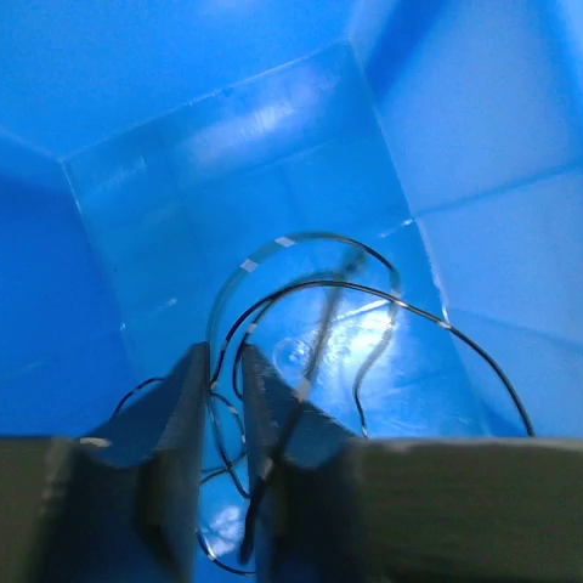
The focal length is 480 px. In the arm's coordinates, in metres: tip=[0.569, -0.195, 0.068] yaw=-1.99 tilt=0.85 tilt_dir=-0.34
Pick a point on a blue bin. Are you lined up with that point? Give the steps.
Blue bin: at (62, 169)
Spot straight below the gripper: (234, 337)
Offset right in the picture ≈ -0.067 m
Offset up in the picture ≈ 0.067 m
Picture right, in the arm's axes = (cos(yaw), sin(yaw)) = (cos(-1.99), sin(-1.99)) = (-0.407, -0.913)
Picture up, in the arm's axes = (-sin(yaw), cos(yaw)) = (0.913, -0.407)
Move = offset right * picture right + offset up * picture up = -0.067 * (-0.407, -0.913) + 0.067 * (0.913, -0.407) = (0.088, 0.034) m
Goal = tip + move = (0.569, -0.195) + (0.088, 0.034) = (0.657, -0.161) m
Length of the move = sqrt(0.088^2 + 0.034^2) = 0.094 m
Lined up (within 0.02 m)? 0.094 >= 0.02, so no
